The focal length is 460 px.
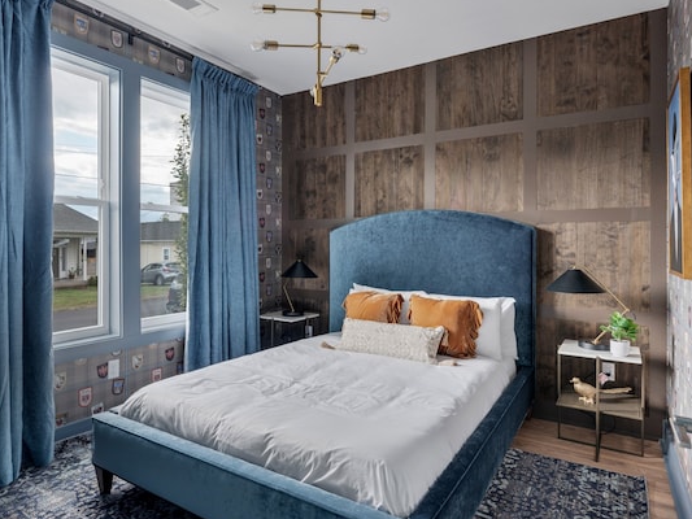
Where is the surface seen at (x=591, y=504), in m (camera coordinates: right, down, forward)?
(1.17, 1.17, 2.31)

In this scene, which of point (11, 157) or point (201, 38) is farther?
point (201, 38)

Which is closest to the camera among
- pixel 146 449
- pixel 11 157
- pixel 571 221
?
pixel 146 449

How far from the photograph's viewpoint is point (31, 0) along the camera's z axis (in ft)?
8.19

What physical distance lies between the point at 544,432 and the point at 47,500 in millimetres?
2935

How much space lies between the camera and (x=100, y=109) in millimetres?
3148

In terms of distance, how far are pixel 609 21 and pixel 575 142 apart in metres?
0.80

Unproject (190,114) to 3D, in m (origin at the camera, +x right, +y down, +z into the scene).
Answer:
(-1.22, -1.13, 3.55)

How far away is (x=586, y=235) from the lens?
3258 mm

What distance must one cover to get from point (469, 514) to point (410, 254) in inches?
83.6

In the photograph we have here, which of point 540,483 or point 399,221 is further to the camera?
point 399,221

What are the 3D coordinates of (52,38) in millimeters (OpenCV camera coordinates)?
(-1767, -1333, 2686)

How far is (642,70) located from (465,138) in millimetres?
1184

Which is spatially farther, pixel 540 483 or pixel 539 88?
pixel 539 88

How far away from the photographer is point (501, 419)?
243 cm

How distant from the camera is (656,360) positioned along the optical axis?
3070 millimetres

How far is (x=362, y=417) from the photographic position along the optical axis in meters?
1.99

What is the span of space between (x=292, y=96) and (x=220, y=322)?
2343mm

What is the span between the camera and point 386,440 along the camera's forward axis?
1.75m

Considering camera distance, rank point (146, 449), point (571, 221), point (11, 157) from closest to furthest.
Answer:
point (146, 449), point (11, 157), point (571, 221)

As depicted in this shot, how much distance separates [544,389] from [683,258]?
62.0 inches

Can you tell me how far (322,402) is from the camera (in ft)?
7.07

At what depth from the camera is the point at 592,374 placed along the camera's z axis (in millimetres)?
3254
